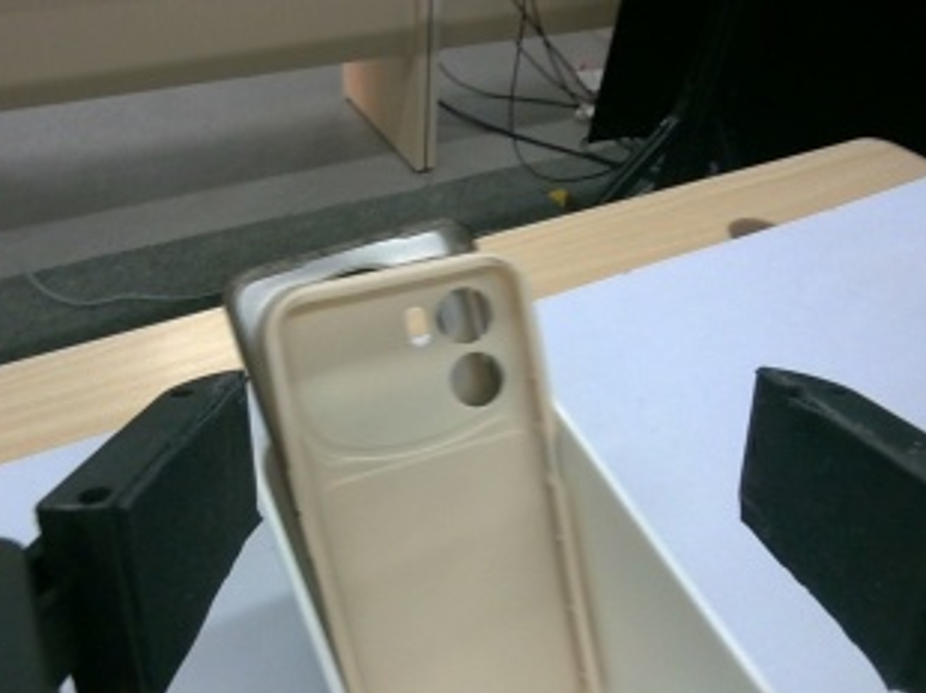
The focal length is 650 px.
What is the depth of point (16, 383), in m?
0.364
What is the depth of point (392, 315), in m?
0.197
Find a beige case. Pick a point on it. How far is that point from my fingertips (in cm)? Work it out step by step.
Where the fingertips would meet: at (502, 402), depth ≈ 11.4 cm
Beige case: at (401, 353), depth ≈ 19.9 cm
Ahead = object depth − fingertip depth = 19.9 − 11.4 = 8.5 cm
Right of the fingertips ≈ -2.4 cm
Down from the fingertips ≈ -0.9 cm
Distance = √(ahead² + right² + down²) = √(8.5² + (-2.4)² + (-0.9)²) = 8.9 cm
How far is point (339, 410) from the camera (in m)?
0.195
